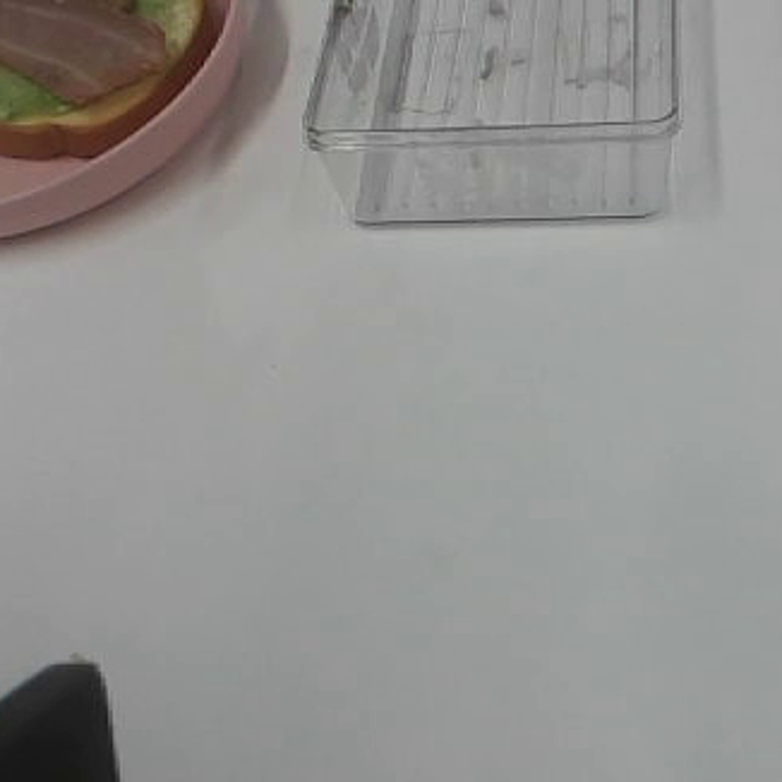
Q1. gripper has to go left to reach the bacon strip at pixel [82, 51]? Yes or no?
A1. yes

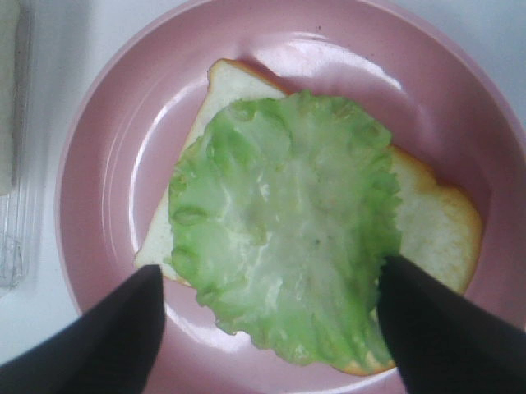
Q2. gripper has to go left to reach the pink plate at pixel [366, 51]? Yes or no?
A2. no

